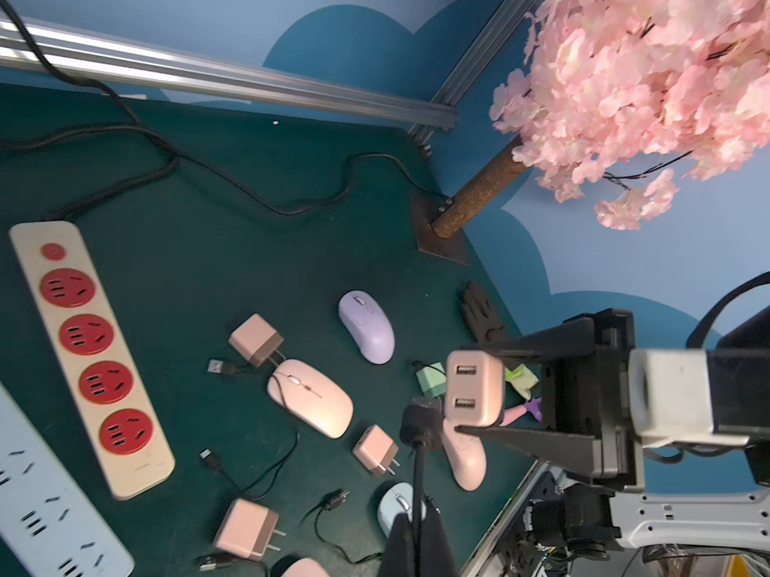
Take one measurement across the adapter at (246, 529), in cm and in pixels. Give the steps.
Real size ≈ 4.7 cm
Edge pixels: (223, 519), (270, 540)
Apparent size = sqrt((270 - 223)^2 + (540 - 519)^2) = 51 px
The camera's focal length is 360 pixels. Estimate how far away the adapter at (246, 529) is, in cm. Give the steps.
Depth = focal length * real size / apparent size = 360 * 4.7 / 51 = 33.2 cm
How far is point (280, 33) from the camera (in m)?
0.49
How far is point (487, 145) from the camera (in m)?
0.78
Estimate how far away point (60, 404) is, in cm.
31.0
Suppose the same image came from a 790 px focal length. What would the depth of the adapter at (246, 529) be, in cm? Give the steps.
Depth = focal length * real size / apparent size = 790 * 4.7 / 51 = 72.8 cm
